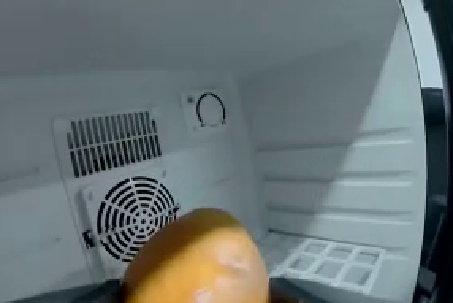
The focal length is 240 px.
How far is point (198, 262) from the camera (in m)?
0.081
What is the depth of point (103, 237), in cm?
19.1
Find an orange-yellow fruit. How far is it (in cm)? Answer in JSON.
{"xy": [197, 284], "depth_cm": 7.6}
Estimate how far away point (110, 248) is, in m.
0.194
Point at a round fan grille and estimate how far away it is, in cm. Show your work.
Pixel: (137, 205)
Edges: (101, 243), (163, 184)
Size in the image = √((163 − 101)² + (243 − 184)²) = 86 px
Real size ≈ 7.8 cm
Distance = focal length × real size ÷ size in the image = 240 × 7.8 ÷ 86 = 21.8 cm
